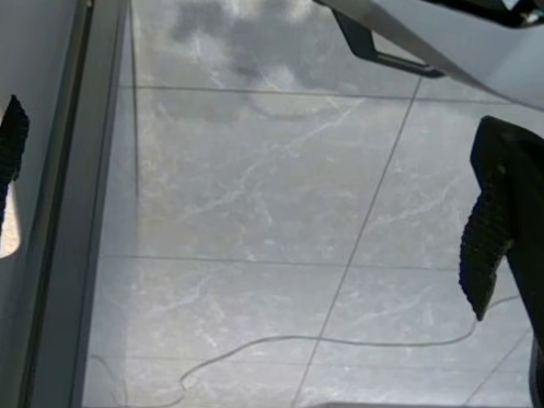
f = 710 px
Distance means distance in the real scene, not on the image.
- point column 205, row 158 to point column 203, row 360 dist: 1.00 m.
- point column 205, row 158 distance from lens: 1.47 m.
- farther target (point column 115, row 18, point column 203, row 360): Point column 203, row 360.
